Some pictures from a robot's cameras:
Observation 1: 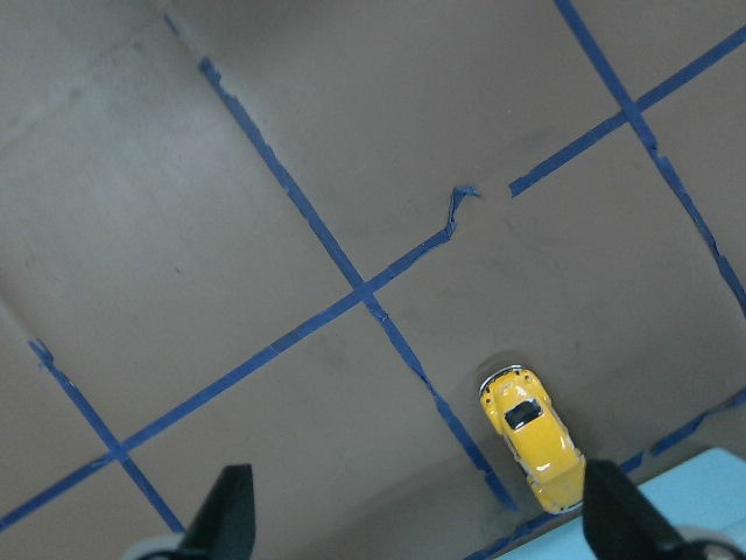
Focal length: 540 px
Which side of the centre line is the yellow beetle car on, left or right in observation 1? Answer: Right
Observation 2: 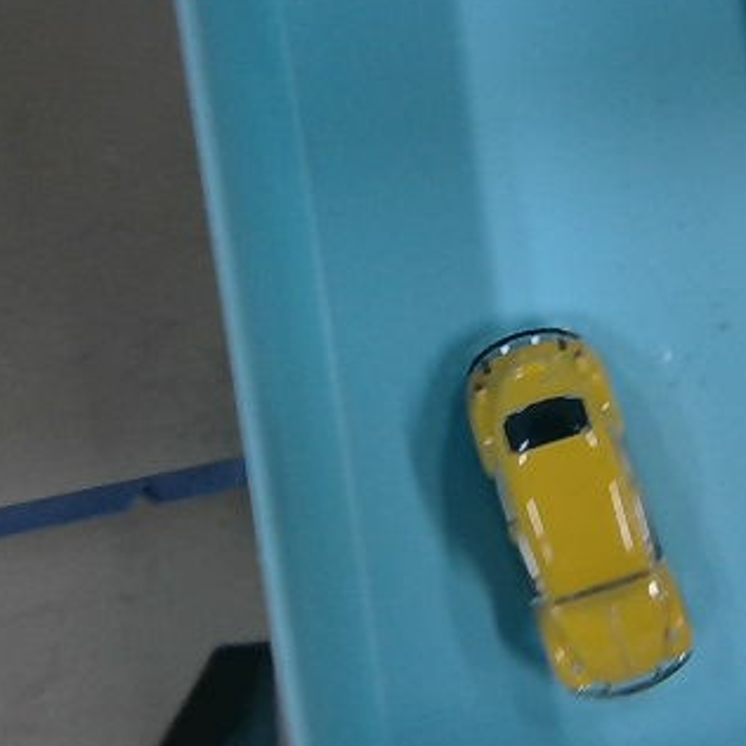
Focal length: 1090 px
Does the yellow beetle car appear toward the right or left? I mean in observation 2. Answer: Right
